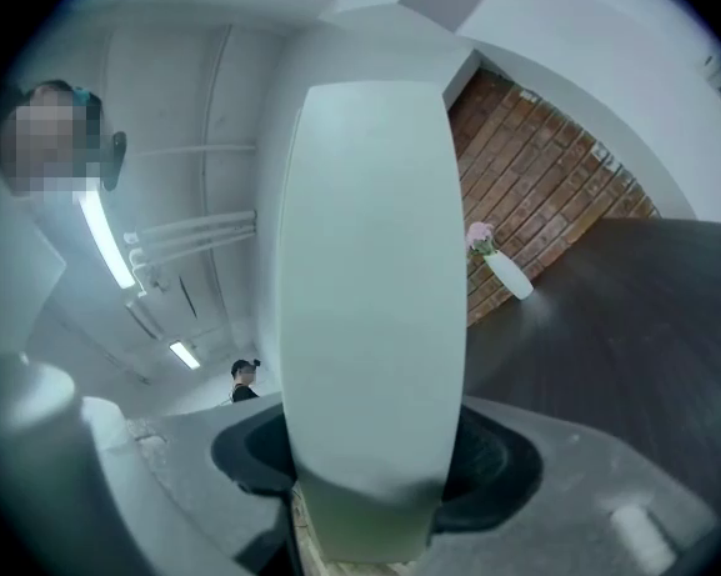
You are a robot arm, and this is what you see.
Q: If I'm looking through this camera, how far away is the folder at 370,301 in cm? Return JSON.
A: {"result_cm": 6}
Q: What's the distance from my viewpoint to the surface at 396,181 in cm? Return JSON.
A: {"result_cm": 6}
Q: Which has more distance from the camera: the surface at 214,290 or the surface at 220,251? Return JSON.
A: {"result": "surface at 214,290"}
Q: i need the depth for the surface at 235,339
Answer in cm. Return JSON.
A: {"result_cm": 384}
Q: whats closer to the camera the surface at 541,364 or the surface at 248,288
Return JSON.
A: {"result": "surface at 541,364"}
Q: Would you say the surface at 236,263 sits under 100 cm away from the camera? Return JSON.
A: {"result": false}
